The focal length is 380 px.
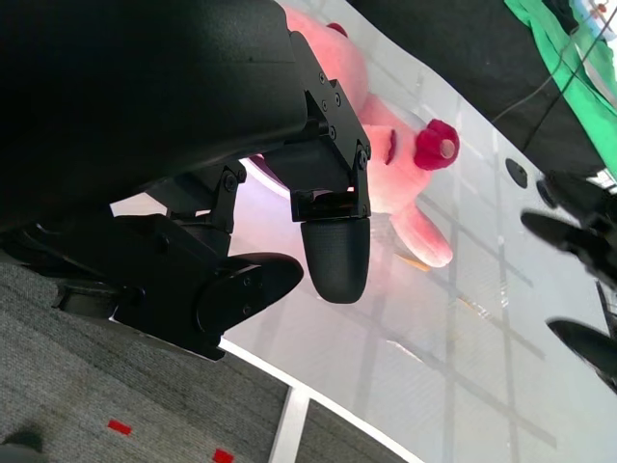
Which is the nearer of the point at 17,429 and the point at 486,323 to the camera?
the point at 486,323

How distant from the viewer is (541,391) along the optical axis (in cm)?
42.1

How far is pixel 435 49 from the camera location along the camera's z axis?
86.7 centimetres

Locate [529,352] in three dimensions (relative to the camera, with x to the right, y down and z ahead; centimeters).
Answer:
(25.0, 14.0, 43.9)

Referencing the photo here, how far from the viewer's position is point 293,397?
1001 mm

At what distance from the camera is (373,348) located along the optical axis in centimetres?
30.5

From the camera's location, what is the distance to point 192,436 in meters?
0.85

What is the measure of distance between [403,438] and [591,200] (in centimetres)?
20.9

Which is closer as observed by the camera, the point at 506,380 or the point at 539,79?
the point at 506,380

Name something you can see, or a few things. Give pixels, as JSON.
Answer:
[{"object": "doll", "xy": [385, 145]}]

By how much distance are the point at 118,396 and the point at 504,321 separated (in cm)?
77.2

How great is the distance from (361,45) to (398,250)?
302 millimetres

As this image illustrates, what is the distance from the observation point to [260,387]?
0.99 m

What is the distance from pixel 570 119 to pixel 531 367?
0.70 metres

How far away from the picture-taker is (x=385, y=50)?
54.7cm

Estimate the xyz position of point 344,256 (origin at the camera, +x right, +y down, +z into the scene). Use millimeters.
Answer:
(12, 9, 145)

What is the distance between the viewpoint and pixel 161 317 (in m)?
0.09

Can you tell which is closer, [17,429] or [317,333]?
[317,333]
